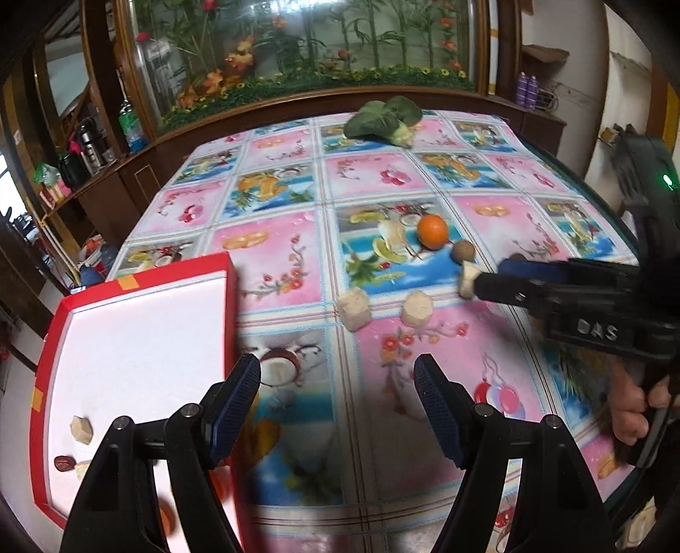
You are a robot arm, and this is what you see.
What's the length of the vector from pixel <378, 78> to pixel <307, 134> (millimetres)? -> 919
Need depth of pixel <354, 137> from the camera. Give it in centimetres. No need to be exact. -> 44
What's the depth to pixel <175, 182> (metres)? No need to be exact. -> 0.39
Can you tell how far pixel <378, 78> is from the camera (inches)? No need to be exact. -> 38
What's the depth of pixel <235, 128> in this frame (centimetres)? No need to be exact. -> 102
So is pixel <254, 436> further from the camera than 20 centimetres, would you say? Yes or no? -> No.
